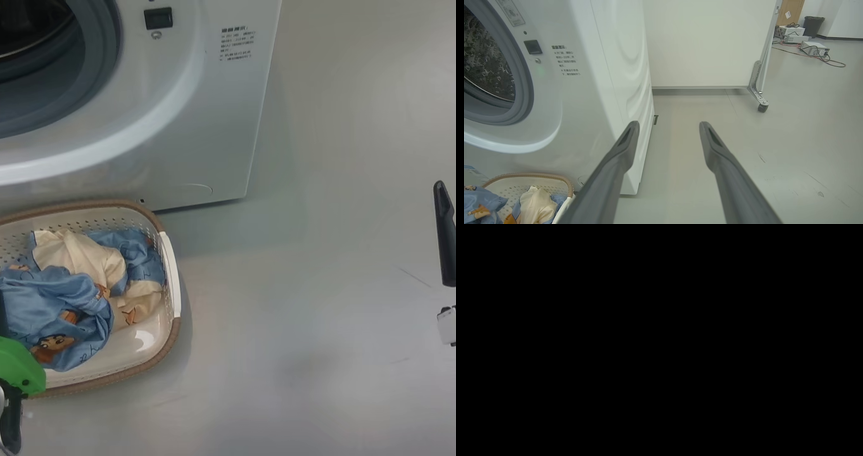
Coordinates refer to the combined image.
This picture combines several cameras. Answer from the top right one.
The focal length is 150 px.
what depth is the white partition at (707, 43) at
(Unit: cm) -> 76.7 cm
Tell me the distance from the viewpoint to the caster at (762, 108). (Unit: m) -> 0.791 m
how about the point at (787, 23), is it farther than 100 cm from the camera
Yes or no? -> yes
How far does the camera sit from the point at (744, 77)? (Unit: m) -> 0.864 m
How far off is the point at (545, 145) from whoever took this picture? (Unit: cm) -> 34.0 cm
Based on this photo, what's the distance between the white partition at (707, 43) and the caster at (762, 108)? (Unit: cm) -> 44.2 cm
